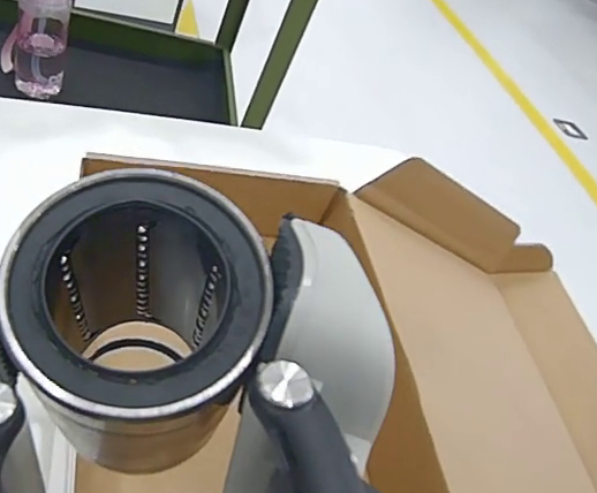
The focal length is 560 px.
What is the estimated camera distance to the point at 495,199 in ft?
6.117

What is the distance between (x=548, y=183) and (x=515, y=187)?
0.168 m

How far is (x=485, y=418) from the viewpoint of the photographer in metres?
0.401

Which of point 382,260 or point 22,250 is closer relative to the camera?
point 22,250

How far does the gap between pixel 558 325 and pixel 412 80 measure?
1.831 m

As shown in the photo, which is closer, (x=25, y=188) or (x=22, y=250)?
(x=22, y=250)

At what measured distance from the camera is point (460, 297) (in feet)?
1.637

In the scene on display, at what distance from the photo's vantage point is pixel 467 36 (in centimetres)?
276.5

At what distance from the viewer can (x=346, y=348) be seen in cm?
10.3

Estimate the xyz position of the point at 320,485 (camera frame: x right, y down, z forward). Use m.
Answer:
(0.003, 0.032, 0.076)

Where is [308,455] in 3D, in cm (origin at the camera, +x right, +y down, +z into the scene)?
(0.1, 3.0, 8.0)

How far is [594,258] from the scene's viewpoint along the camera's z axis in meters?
1.843

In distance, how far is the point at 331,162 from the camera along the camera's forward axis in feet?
1.982

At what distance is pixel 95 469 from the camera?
1.030 feet

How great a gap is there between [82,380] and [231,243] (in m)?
0.039

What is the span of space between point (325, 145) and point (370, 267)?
23.3 centimetres

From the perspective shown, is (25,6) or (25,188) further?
(25,6)
